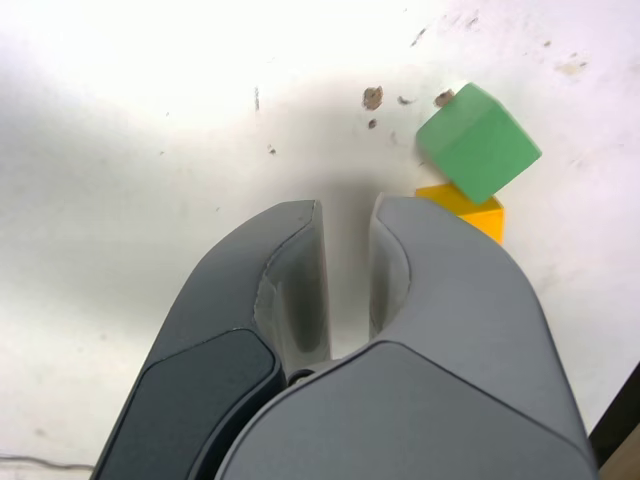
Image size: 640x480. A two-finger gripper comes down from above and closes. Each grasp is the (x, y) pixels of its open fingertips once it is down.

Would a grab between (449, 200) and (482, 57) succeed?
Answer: No

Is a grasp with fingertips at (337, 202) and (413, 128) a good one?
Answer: No

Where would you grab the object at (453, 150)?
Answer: [[407, 148], [530, 125]]

